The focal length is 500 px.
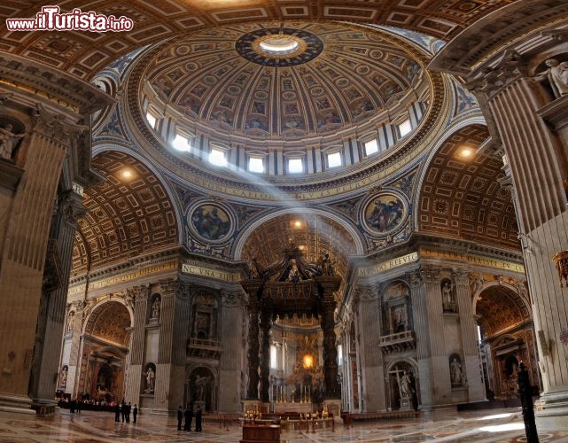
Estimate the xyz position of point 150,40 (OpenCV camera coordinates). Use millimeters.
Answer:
(-3679, -4982, 13688)

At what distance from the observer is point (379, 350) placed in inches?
1006

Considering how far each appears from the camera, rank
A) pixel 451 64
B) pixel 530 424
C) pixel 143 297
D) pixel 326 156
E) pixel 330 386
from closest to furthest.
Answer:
pixel 530 424, pixel 451 64, pixel 330 386, pixel 143 297, pixel 326 156

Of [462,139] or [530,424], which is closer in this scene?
[530,424]

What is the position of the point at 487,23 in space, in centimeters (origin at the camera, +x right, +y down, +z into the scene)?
(466, -453, 1138)

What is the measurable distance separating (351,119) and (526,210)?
860 inches

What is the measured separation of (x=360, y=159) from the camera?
30.0 metres

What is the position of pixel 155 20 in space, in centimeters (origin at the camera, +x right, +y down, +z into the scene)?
(-330, -515, 1277)

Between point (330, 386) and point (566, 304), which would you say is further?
point (330, 386)

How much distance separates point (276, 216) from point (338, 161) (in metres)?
5.23

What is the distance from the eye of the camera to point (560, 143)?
409 inches

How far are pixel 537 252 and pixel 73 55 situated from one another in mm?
12463

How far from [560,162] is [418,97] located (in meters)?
17.8

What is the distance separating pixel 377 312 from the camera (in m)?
26.4

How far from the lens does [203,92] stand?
2989 centimetres

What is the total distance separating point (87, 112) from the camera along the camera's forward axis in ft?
47.5

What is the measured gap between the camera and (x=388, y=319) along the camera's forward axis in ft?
85.3

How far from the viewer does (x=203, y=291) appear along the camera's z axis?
27688 millimetres

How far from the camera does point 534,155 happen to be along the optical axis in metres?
10.6

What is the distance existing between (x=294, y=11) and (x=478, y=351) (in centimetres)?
1802

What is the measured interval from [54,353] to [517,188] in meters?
13.7

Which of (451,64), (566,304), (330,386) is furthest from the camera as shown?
(330,386)

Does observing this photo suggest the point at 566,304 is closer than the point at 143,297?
Yes
